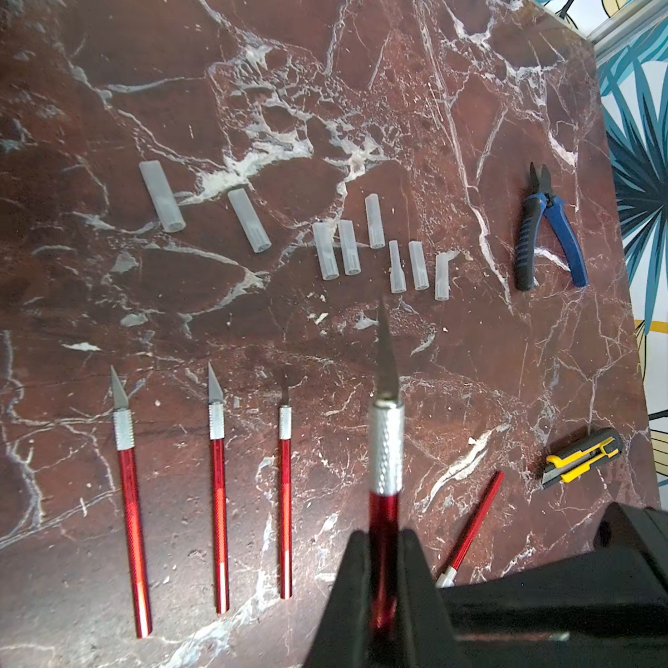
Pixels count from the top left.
Q: Answer farther or closer: relative to the camera, which way must the red carving knife located at column 121, row 416 move to reach the yellow-and-black utility knife located at column 566, row 465?
A: farther
Q: which direction should the gripper slide sideways so it gets farther from the yellow-and-black utility knife located at column 566, row 465?
A: left
Q: Given that the yellow-and-black utility knife located at column 566, row 465 won't move, must the red carving knife located at column 121, row 416 go left or right to reach it?
A: right
